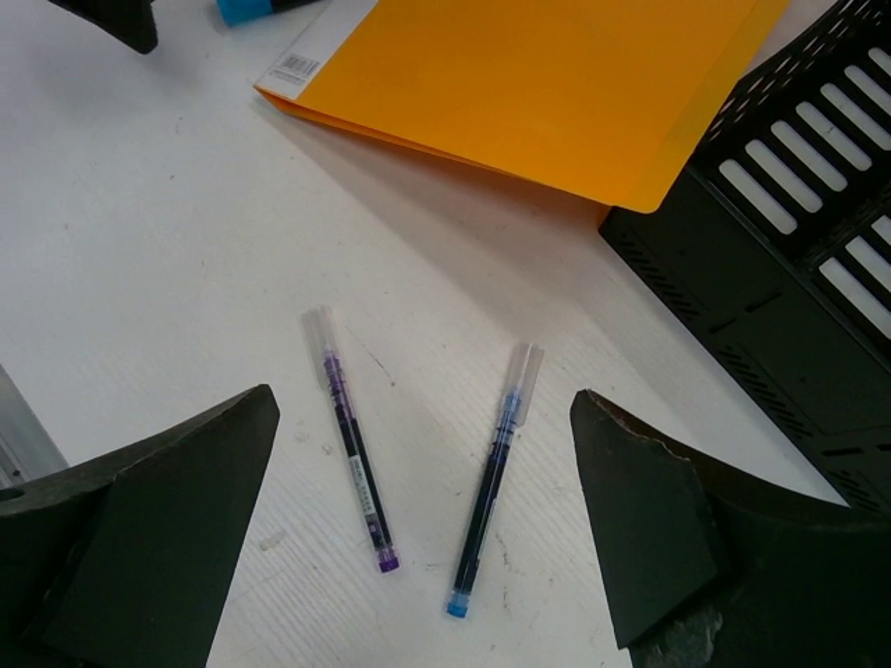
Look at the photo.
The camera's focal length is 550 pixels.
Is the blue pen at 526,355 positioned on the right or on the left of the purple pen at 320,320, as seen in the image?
right
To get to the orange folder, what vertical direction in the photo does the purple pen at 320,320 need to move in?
up
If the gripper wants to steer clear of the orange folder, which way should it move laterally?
left
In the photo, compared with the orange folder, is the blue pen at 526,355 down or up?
down
